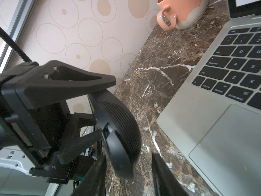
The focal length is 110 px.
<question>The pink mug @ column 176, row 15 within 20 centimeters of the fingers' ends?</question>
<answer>No</answer>
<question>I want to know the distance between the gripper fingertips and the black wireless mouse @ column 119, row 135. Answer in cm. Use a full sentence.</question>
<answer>The distance from the fingertips to the black wireless mouse @ column 119, row 135 is 2.9 centimeters.</answer>
